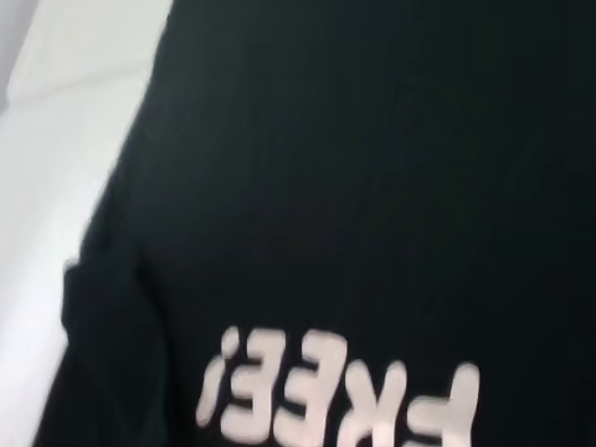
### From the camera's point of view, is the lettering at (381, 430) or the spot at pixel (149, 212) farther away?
spot at pixel (149, 212)

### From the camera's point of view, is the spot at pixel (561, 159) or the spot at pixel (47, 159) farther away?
spot at pixel (47, 159)

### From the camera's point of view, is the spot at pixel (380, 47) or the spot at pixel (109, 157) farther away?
spot at pixel (109, 157)

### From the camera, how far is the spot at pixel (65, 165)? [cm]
63.7

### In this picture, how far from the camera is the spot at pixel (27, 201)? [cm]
65.9

